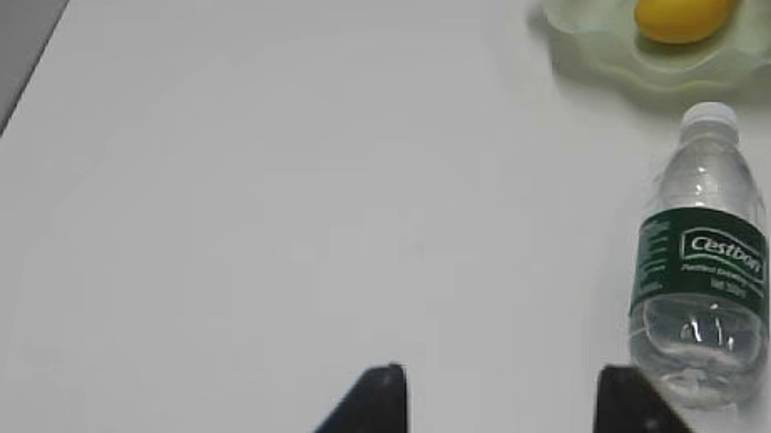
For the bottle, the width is 0.056 m.
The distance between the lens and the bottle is 0.349 m.
